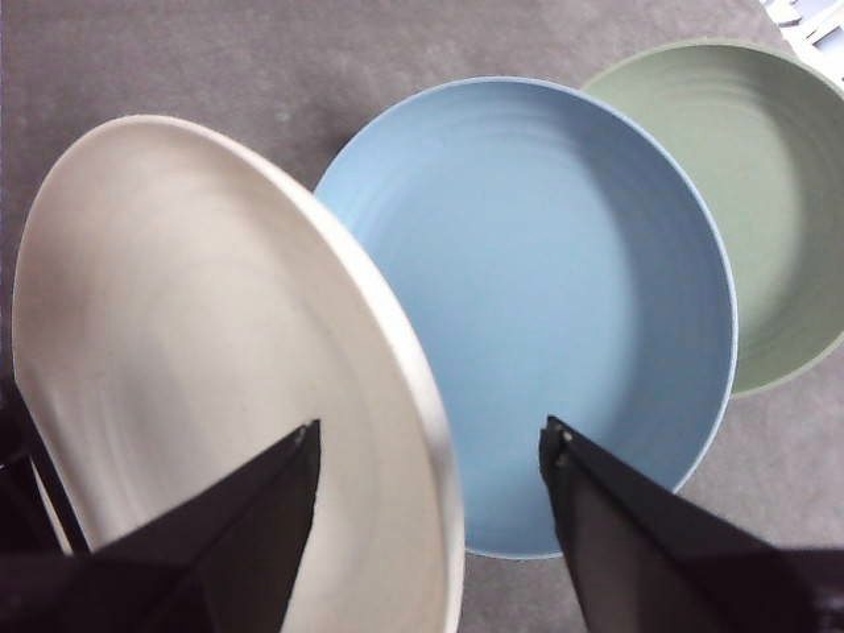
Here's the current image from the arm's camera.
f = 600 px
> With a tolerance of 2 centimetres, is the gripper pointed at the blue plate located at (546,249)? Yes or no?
no
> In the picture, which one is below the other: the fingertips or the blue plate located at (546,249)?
the fingertips
